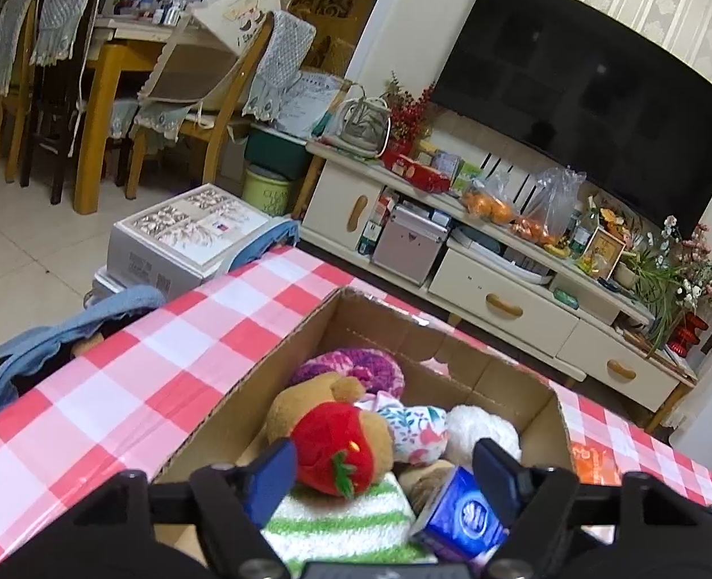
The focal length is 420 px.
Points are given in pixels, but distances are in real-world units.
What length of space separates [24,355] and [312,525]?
0.26 metres

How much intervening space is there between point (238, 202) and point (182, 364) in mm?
420

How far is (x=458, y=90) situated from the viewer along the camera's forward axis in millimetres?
1443

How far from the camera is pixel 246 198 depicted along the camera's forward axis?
1.67 metres

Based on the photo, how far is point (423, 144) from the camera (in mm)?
1526

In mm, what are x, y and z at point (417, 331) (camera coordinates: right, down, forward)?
(50, 34, 341)

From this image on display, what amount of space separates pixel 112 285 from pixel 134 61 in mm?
1149

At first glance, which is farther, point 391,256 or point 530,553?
point 391,256

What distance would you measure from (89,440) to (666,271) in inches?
67.27

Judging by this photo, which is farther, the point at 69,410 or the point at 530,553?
the point at 69,410

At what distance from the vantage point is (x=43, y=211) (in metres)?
1.29

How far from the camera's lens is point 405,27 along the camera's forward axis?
146.0cm

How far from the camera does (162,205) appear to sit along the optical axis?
58.2 centimetres

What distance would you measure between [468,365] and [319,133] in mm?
1454

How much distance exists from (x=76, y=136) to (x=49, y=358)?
150.0 cm

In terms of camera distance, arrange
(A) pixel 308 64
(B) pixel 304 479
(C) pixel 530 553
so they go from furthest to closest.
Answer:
1. (A) pixel 308 64
2. (B) pixel 304 479
3. (C) pixel 530 553

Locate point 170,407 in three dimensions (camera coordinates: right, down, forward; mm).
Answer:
(-143, 85, 291)

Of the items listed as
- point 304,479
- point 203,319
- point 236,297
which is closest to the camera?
point 304,479

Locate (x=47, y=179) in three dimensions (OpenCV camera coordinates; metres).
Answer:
(-1.403, -0.551, 1.506)

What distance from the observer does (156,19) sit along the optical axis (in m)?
1.20

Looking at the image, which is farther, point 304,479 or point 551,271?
point 551,271

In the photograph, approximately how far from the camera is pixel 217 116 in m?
1.39

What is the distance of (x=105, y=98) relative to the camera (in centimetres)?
119.3
